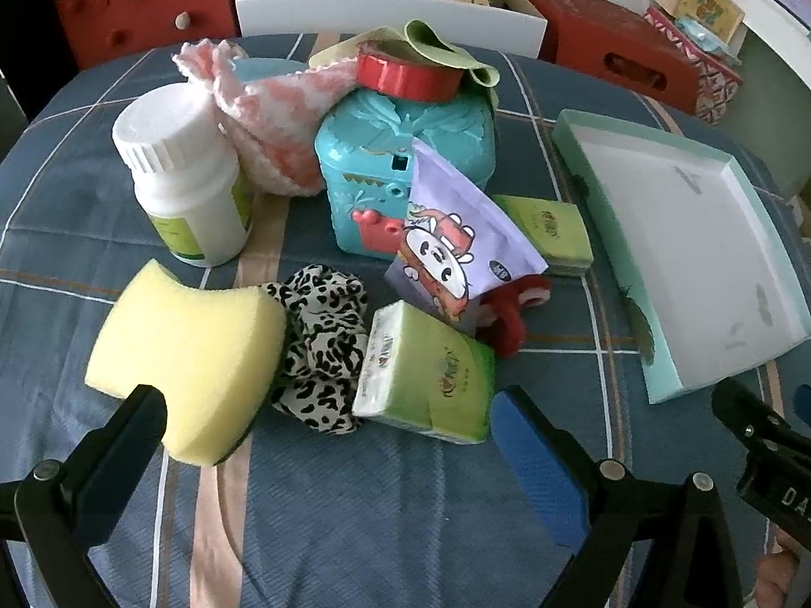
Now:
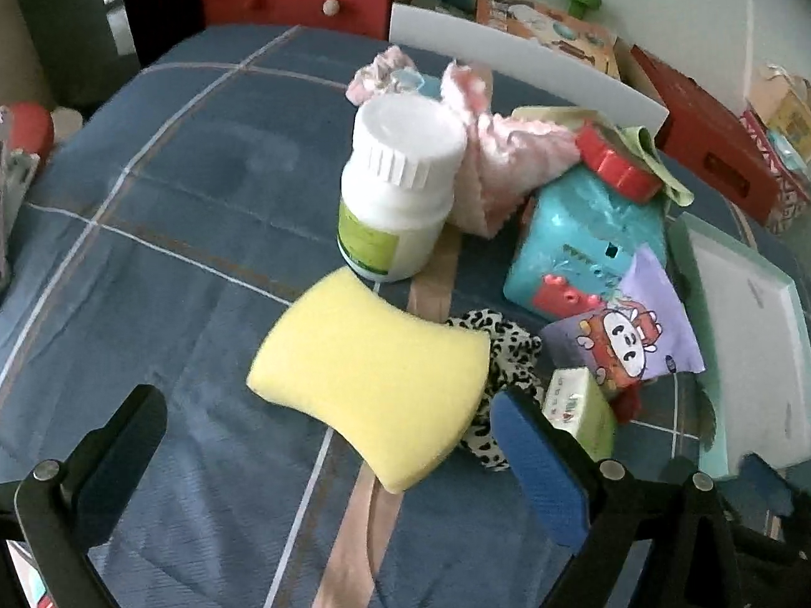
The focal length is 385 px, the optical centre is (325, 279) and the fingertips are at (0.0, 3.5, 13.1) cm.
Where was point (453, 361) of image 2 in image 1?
[223, 323]
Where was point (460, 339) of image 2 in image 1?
[230, 299]
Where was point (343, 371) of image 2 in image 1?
[142, 355]
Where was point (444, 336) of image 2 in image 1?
[217, 300]
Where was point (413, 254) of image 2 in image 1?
[216, 231]
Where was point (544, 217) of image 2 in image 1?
[322, 152]
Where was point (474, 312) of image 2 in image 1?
[298, 272]
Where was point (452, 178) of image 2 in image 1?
[216, 148]
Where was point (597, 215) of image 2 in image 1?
[381, 131]
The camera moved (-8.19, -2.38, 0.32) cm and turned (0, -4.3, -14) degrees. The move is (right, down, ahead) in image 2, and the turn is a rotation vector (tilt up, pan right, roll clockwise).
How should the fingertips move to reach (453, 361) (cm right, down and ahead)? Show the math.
In image 1: (223, 323)
Lens distortion: small
Without the rotation = (223, 323) rotated by (0, 4.3, 14) degrees = (246, 300)
Disparity in x = 246 - 453 = -207 px
Pixels from centre = 246 - 325 = -79 px
Depth = (focal length × move right - pixels from centre × move ahead) / disparity = (385 × (-8.19) - (-79) × 0.32) / (-207) = (-3153.15 - (-25.28)) / (-207) = -3127.87 / (-207) = 15.1 cm
Right of the camera ≈ 5.3 cm
Down from the camera ≈ 3.4 cm
Offset = (right, down, depth) - fingertips = (5.3, 3.4, 15.1) - (0.0, 3.5, 13.1) = (5.3, -0.1, 2.0) cm
Would closing now pinch that exact spot? no
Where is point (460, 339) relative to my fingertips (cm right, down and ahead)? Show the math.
In image 1: (230, 299)
Lens distortion: small
Without the rotation = (230, 299) rotated by (0, 4.3, 14) degrees = (258, 279)
Disparity in x = 258 - 460 = -202 px
Pixels from centre = 258 - 325 = -67 px
Depth = (focal length × move right - pixels from centre × move ahead) / disparity = (385 × (-8.19) - (-67) × 0.32) / (-202) = (-3153.15 - (-21.44)) / (-202) = -3131.71 / (-202) = 15.5 cm
Right of the camera ≈ 5.7 cm
Down from the camera ≈ 2.5 cm
Offset = (right, down, depth) - fingertips = (5.7, 2.5, 15.5) - (0.0, 3.5, 13.1) = (5.7, -1.0, 2.4) cm
Would closing now pinch that exact spot? no
